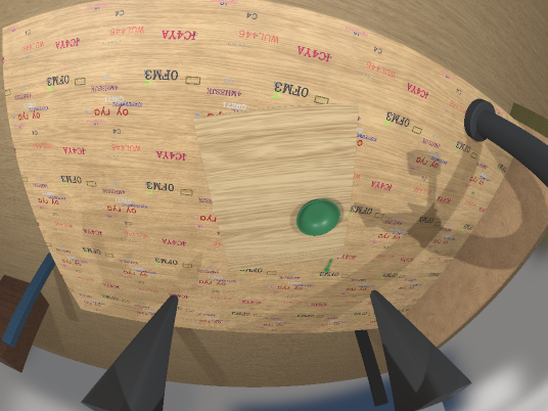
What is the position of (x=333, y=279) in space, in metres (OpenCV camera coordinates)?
(0.155, 0.188, 0.618)

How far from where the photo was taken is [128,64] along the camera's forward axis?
29.5 cm

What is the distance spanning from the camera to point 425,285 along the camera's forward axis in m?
0.710

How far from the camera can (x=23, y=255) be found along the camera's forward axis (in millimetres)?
1523

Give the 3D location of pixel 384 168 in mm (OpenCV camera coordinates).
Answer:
(210, -72, 446)

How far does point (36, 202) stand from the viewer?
39.1 centimetres

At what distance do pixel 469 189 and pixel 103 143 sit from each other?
792 millimetres

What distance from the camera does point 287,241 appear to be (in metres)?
0.523

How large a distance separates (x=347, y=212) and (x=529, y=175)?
51.6cm

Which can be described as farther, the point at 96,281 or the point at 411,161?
the point at 96,281

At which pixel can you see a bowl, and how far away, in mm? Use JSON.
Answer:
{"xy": [318, 217], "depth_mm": 489}

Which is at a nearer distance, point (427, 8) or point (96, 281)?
point (96, 281)

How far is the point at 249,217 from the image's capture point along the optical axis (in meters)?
0.477

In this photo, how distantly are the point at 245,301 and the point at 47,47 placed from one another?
719mm

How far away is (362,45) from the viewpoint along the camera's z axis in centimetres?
31.9

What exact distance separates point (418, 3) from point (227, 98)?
1354 mm

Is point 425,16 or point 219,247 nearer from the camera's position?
point 219,247

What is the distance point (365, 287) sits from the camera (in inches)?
25.97
